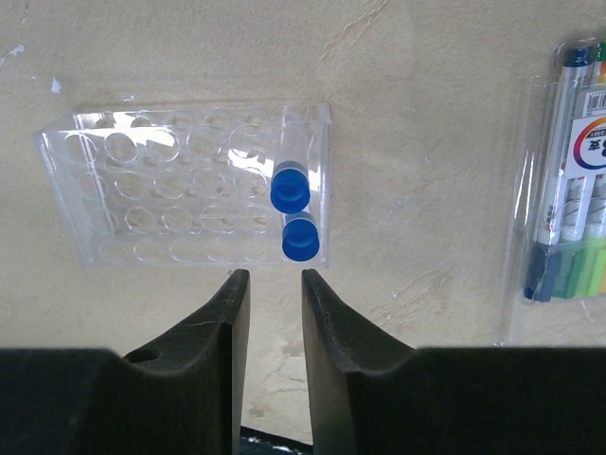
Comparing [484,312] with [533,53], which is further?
[484,312]

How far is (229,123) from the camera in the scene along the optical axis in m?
0.207

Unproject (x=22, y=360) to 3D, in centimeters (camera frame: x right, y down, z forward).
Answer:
(-2.3, 1.1, 3.2)

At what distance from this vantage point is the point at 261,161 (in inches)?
8.51

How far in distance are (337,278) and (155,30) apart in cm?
16.7

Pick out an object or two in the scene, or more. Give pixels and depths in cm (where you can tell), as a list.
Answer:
- clear well plate (173,194)
- marker pack (599,191): 21.2 cm

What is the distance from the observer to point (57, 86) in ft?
0.649

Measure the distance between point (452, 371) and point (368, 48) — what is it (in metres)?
0.182

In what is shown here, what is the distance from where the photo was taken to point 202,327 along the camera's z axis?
0.088 m

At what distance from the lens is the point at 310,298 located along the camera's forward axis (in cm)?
11.2

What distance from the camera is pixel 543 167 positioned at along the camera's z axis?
21.3 cm

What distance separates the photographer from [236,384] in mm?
102

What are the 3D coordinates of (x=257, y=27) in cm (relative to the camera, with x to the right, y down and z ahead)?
(-2.1, -9.0, 18.5)

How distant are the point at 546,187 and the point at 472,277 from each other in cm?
6.8

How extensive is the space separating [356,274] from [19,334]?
0.251 metres

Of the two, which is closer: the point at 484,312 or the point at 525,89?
the point at 525,89

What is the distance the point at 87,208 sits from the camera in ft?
0.761
